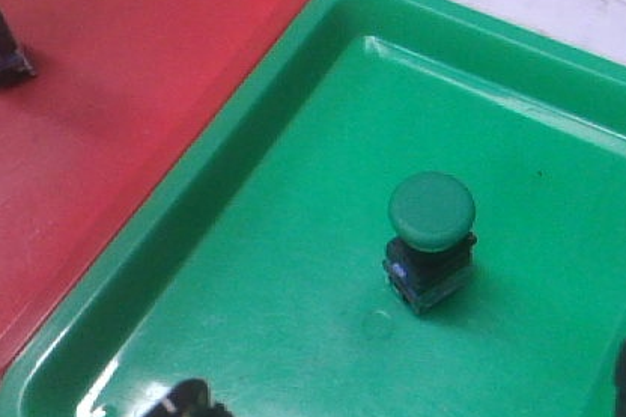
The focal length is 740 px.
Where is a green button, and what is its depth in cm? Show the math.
Pixel: (429, 208)
Edge pixels: (395, 229), (469, 192)
Size in the image = sqrt((469 - 395)^2 + (229 - 192)^2) = 83 px
Real size ≈ 3.6 cm
Depth = focal length * real size / size in the image = 740 * 3.6 / 83 = 32.1 cm
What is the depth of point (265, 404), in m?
0.349
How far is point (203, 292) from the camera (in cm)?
37.6
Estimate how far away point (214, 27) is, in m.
0.465
